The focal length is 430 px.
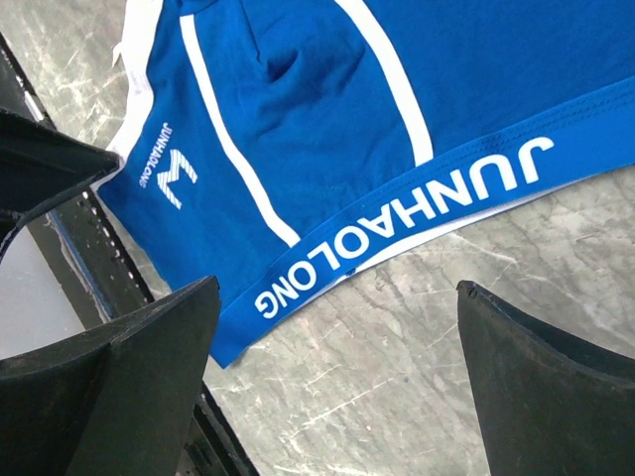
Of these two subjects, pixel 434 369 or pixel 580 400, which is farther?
pixel 434 369

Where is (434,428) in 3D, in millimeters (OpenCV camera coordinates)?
(66, 108, 238)

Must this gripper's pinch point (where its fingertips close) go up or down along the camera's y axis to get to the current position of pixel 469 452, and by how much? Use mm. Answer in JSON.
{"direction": "down", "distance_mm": 99}

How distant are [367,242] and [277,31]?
0.384 ft

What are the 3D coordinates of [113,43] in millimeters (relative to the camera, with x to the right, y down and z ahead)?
(-144, -138, 313)

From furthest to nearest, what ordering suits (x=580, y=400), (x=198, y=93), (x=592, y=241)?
(x=198, y=93), (x=592, y=241), (x=580, y=400)

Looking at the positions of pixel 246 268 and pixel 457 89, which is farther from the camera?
pixel 246 268

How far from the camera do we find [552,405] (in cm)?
7.3

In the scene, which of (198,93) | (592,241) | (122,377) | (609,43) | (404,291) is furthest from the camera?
(198,93)

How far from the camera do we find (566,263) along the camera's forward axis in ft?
0.580

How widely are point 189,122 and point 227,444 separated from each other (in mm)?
256

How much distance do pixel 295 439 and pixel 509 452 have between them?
241 mm

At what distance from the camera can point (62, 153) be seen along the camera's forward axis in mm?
292

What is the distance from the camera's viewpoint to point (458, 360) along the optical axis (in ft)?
0.716

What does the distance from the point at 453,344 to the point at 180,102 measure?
21.8 centimetres

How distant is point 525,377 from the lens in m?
0.085

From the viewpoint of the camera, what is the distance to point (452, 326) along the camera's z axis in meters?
0.215

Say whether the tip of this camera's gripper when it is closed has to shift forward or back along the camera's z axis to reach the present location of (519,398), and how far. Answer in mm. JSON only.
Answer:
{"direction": "back", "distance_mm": 61}

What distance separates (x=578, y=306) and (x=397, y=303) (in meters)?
0.088

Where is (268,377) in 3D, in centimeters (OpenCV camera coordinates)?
(-3.4, 9.8, 30.7)

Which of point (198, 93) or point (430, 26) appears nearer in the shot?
point (430, 26)

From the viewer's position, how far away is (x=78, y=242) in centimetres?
41.0

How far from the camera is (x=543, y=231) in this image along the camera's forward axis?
17.9 cm

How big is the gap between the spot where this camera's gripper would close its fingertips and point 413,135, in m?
0.088

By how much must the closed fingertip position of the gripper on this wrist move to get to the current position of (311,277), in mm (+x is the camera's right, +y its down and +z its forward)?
(-9, 4, 99)

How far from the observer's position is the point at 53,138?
28.6cm

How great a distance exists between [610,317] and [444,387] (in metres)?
0.091
